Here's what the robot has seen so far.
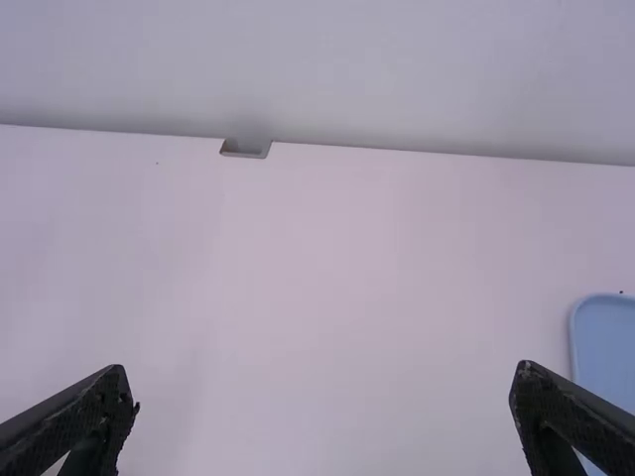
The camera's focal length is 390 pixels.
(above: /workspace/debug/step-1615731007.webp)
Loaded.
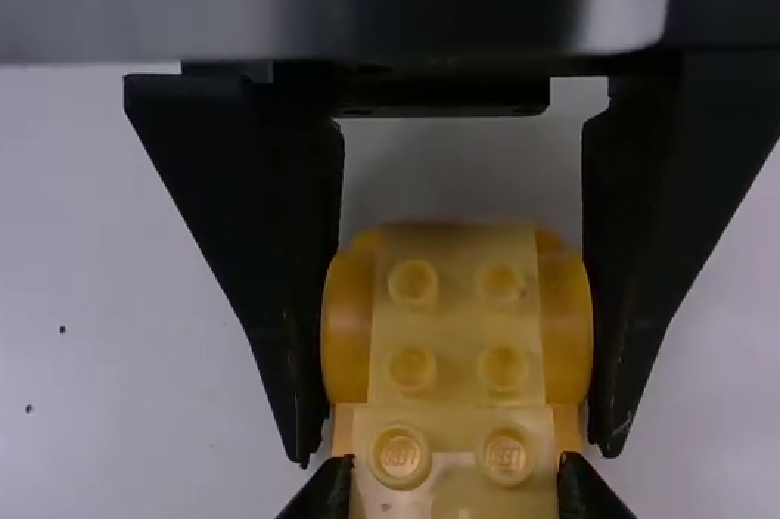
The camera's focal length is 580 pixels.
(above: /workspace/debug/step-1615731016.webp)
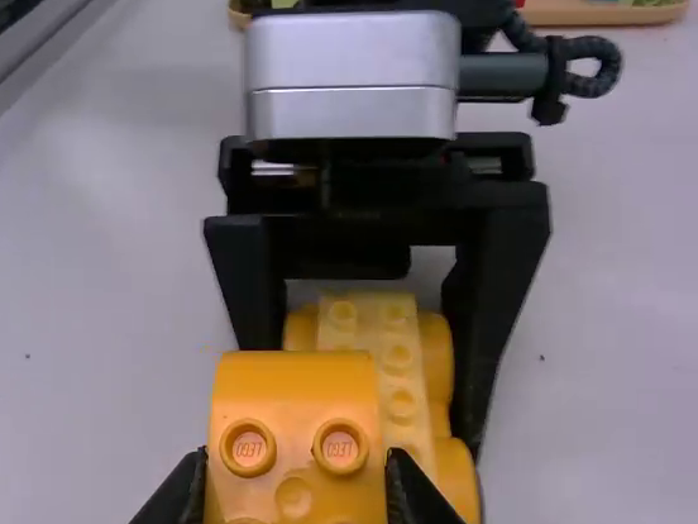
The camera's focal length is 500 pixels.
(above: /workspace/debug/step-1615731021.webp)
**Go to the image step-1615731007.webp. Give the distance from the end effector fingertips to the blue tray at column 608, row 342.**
approx 13.4 inches

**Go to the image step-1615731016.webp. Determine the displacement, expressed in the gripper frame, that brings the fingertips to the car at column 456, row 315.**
Looks like 0.0 inches left, 0.8 inches up and 0.9 inches forward.

